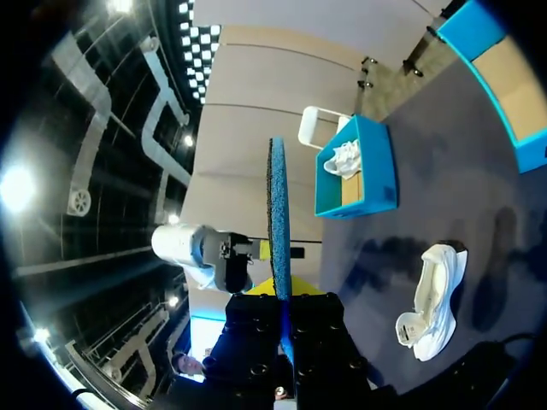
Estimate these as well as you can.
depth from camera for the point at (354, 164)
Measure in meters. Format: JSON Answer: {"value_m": 0.6}
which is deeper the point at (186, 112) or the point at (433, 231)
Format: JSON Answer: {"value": "point at (186, 112)"}
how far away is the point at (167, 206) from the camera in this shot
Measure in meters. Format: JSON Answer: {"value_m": 5.1}
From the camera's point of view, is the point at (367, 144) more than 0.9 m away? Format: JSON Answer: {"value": false}
